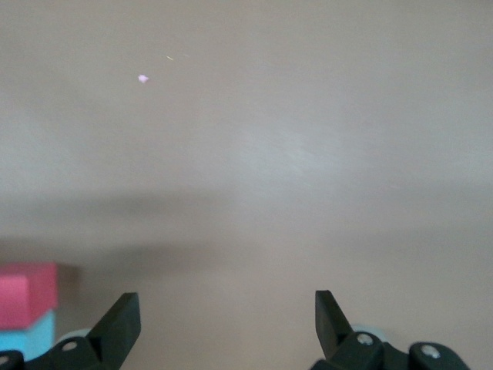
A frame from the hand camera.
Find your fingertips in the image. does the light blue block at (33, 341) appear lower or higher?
Lower.

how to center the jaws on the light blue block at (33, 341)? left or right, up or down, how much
Left: 24.7 cm and down: 14.9 cm.

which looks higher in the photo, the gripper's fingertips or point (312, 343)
The gripper's fingertips.

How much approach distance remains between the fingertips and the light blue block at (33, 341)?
18.0 cm.

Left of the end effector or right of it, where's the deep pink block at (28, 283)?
Left.

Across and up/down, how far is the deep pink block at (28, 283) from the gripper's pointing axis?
Left: 24.5 cm and down: 7.4 cm.

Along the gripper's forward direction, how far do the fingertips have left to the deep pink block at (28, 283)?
17.6 cm.

